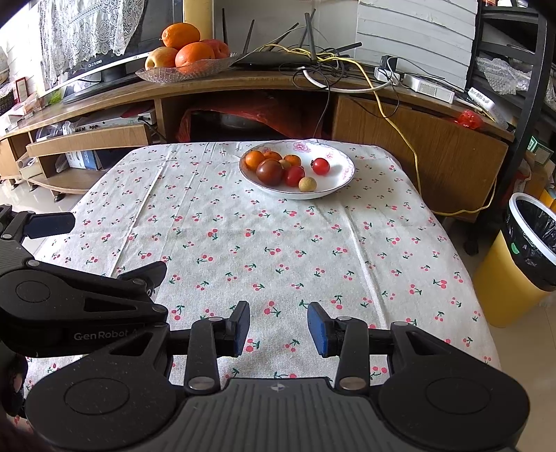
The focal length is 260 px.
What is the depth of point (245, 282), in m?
0.27
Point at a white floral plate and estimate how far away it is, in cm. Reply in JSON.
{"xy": [342, 163], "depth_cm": 40.7}
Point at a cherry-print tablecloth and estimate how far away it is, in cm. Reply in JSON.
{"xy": [278, 243], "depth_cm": 31.2}
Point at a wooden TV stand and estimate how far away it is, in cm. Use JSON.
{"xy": [243, 83], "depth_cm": 43.8}
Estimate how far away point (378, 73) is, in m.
0.51
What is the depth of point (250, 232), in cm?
32.3
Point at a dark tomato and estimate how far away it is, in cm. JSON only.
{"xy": [270, 171], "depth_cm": 36.2}
